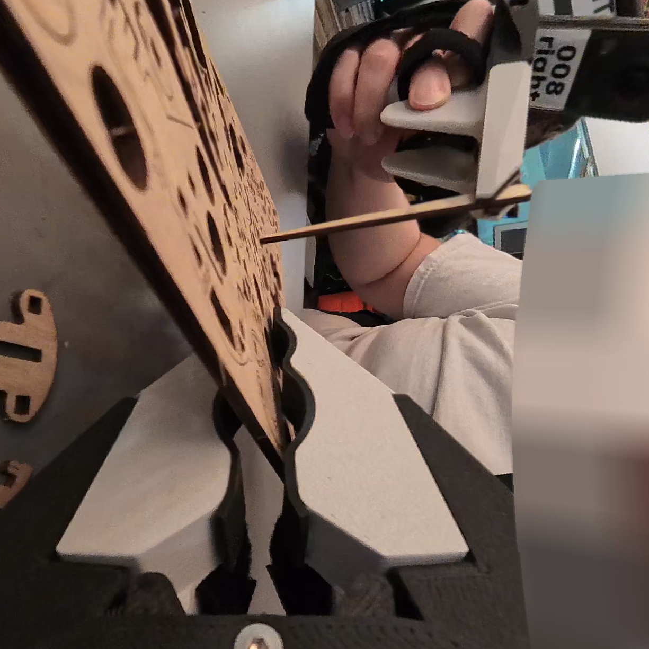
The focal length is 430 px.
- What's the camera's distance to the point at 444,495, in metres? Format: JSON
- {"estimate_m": 0.074}
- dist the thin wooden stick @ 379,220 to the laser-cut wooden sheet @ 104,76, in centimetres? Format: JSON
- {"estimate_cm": 10.7}
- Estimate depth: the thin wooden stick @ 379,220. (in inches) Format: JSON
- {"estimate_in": 5.7}
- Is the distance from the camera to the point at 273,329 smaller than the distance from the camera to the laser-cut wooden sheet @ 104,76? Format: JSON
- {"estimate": false}
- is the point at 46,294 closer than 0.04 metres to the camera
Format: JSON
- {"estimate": false}
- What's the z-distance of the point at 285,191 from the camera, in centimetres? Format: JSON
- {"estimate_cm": 27.4}
